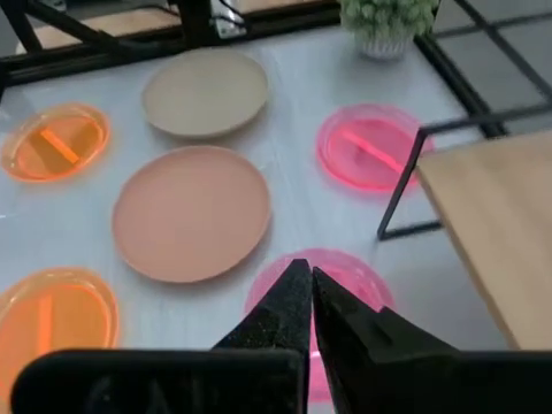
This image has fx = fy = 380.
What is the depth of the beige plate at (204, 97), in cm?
58.5
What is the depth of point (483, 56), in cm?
170.8
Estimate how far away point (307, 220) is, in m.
0.460
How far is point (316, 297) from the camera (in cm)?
8.7
